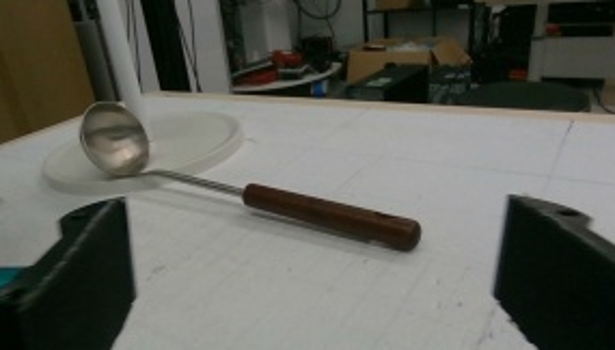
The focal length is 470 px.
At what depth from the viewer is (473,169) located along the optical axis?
37.4 cm

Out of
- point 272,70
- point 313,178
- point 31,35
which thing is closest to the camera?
point 313,178

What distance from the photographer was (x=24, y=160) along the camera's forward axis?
19.99 inches

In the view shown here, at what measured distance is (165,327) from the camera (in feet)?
0.767

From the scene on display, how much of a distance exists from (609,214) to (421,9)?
2.997 m

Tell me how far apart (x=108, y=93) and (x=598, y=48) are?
1.941 m

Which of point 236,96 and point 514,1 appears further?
point 514,1

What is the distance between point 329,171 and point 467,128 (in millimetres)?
150

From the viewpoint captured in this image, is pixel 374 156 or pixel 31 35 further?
pixel 31 35

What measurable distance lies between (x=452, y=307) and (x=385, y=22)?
3.239 m

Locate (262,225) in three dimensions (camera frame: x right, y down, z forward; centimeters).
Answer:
(-3.2, 3.5, 32.4)

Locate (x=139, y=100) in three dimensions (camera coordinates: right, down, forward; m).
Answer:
(-0.171, -0.075, 0.468)

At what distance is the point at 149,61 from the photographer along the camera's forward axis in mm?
1615

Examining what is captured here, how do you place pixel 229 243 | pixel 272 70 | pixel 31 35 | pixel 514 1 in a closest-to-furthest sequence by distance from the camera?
pixel 229 243, pixel 514 1, pixel 31 35, pixel 272 70

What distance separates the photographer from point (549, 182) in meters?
0.342

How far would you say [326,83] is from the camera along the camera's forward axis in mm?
2893

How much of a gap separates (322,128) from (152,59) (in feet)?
4.224

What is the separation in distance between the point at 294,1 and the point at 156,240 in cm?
305.4

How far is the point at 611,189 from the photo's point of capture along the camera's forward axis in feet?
1.068

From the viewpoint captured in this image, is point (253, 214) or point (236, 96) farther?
point (236, 96)

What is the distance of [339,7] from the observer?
3320 millimetres

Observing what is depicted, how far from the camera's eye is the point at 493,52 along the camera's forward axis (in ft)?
8.172

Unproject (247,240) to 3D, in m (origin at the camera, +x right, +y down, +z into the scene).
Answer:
(-0.040, 0.043, 0.305)
